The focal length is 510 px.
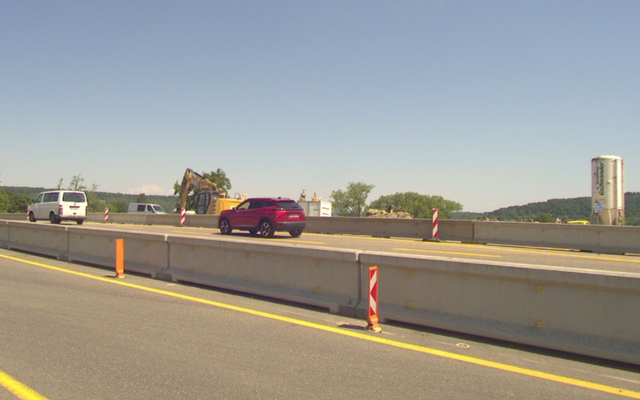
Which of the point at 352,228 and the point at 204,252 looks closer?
the point at 204,252

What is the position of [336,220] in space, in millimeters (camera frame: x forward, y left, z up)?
(23272, -691, -885)

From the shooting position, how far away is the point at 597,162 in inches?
2202

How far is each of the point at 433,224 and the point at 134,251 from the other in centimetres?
1240

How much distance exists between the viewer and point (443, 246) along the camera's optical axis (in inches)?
709

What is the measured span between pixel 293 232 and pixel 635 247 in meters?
10.1

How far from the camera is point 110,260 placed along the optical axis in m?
10.1

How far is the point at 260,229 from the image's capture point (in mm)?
19878

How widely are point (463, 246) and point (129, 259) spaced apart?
40.0 ft

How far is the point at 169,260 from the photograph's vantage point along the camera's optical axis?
887cm

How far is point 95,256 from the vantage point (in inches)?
413

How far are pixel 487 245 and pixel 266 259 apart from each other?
505 inches

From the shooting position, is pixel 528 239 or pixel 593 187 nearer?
pixel 528 239

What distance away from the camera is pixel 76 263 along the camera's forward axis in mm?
11163

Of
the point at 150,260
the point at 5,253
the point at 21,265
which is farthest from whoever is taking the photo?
the point at 5,253

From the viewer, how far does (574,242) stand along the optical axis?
16.7 m

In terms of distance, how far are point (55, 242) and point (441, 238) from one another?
13.3 metres

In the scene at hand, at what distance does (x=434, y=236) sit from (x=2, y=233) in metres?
14.7

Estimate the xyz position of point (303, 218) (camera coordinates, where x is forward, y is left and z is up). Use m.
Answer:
(18.94, 0.67, -0.65)

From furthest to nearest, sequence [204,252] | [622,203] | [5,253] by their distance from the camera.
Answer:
[622,203] > [5,253] > [204,252]

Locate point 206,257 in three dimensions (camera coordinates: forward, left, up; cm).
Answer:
(825, 187, -92)

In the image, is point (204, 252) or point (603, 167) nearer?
point (204, 252)

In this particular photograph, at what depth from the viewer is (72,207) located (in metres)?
27.4
